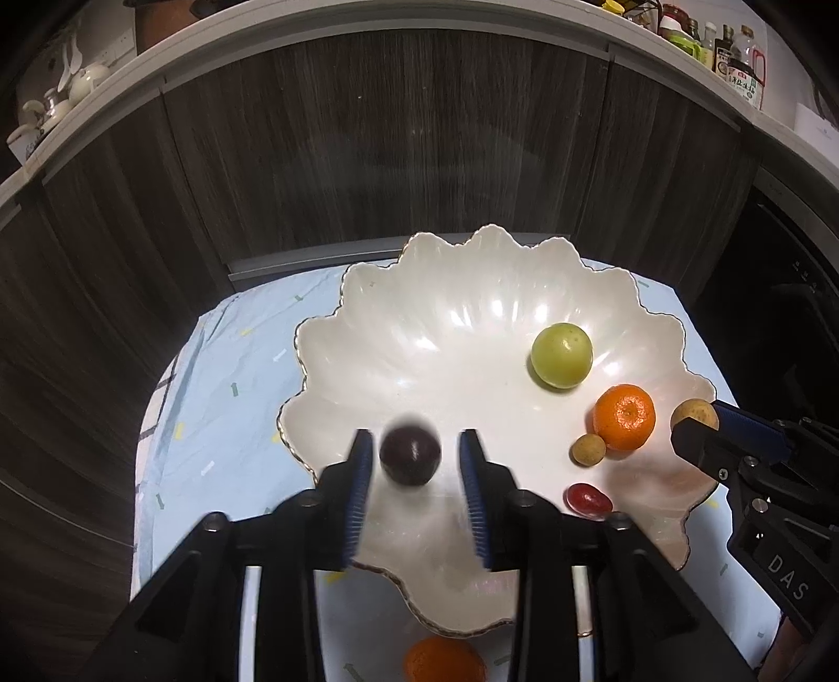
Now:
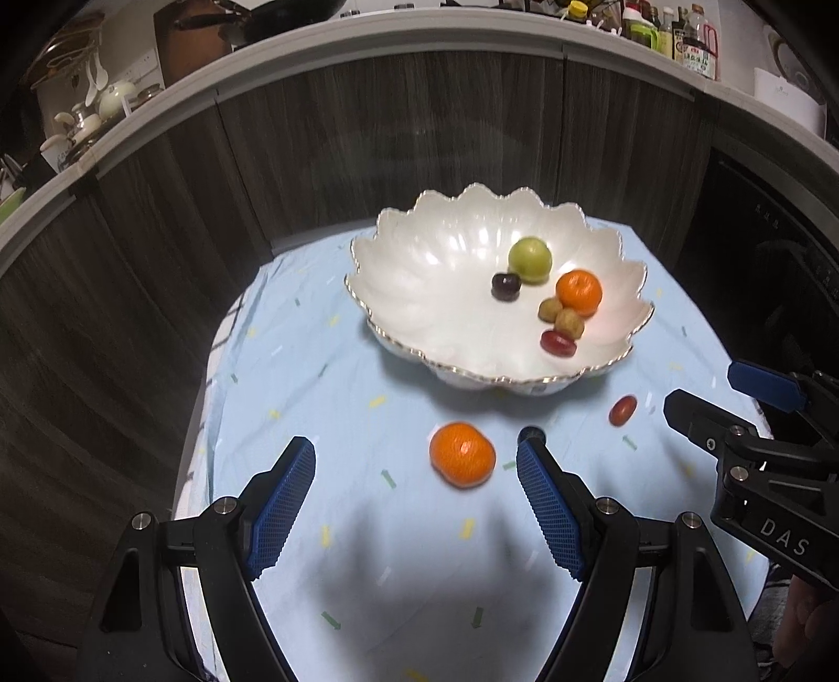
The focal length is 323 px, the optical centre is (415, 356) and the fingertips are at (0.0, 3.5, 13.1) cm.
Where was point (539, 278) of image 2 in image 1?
[572, 386]
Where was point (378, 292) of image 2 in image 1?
[338, 408]
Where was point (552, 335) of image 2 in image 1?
[584, 490]
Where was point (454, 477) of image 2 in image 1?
out of view
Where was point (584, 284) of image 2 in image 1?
[636, 413]
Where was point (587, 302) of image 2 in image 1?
[635, 438]
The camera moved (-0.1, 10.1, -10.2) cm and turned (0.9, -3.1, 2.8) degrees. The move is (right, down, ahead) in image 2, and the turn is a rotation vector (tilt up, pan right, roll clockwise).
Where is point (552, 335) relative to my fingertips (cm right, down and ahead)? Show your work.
Match in image 1: (584, 490)
Lens distortion: too large to triangulate
Estimated depth ≈ 26.3 cm
Right of the camera ≈ 12.0 cm
Down from the camera ≈ -1.8 cm
Offset = (right, down, depth) - fingertips = (12.0, -1.8, 26.3) - (0.0, 3.5, 13.1) = (12.0, -5.3, 13.2) cm
Would closing now pinch that exact spot? no
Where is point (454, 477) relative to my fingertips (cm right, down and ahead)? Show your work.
Match in image 1: out of view, so can't triangulate
Estimated depth ≈ 19.2 cm
Right of the camera ≈ 2.5 cm
Down from the camera ≈ 7.6 cm
Offset = (right, down, depth) - fingertips = (2.5, 7.6, 19.2) - (0.0, 3.5, 13.1) = (2.5, 4.1, 6.1) cm
Would closing now pinch that exact spot? no
